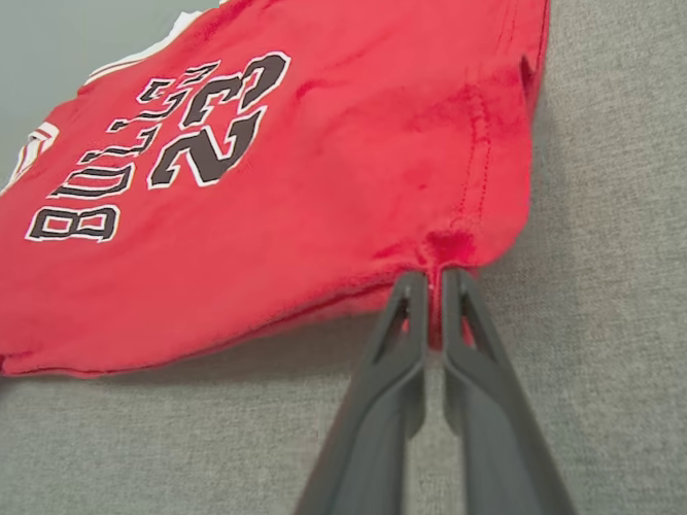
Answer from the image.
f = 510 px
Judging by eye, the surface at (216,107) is twenty-nine centimetres from the camera.
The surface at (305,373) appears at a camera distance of seventeen centimetres.
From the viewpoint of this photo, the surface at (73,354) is twenty-three centimetres away.
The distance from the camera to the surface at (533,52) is eighteen centimetres.
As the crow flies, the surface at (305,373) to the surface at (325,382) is one centimetre.
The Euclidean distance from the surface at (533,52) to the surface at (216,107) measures eighteen centimetres.
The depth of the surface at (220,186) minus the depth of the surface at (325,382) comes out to eight centimetres.
